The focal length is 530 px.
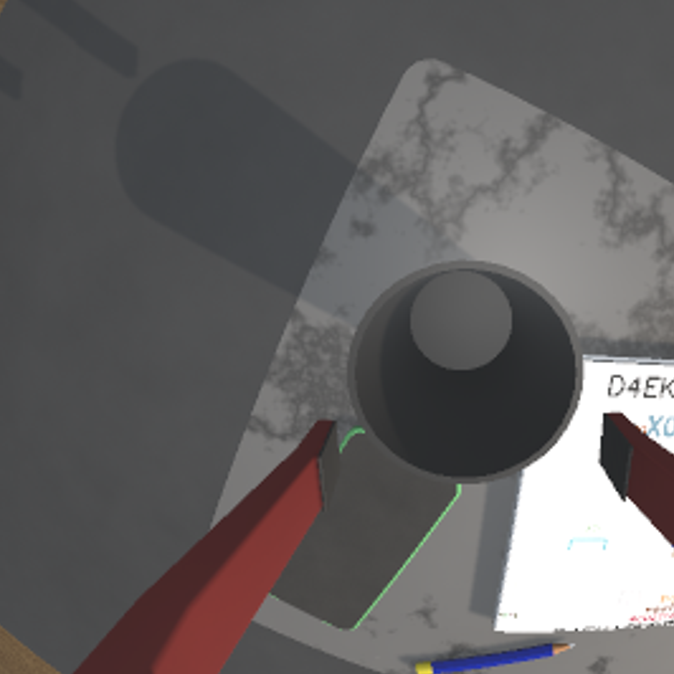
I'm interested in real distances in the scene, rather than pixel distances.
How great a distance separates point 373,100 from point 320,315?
0.12 meters

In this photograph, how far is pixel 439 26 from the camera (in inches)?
9.59

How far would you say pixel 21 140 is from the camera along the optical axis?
12.36 inches

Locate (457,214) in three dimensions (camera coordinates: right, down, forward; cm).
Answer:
(6.2, -6.4, 26.6)

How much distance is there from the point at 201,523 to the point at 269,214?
21.6 centimetres

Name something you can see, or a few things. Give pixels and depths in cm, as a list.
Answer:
- pencil [490,660]: 32.9 cm
- book [584,523]: 28.2 cm
- phone [361,535]: 31.8 cm
- cup [464,371]: 28.1 cm

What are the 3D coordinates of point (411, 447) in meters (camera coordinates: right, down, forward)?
(0.029, 0.044, 0.208)

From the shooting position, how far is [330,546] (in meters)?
0.33

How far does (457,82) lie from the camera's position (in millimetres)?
249

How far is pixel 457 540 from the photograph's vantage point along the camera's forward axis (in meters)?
0.32

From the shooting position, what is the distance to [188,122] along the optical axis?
0.28m

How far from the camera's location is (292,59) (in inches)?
10.41

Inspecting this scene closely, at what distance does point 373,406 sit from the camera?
20.8 centimetres
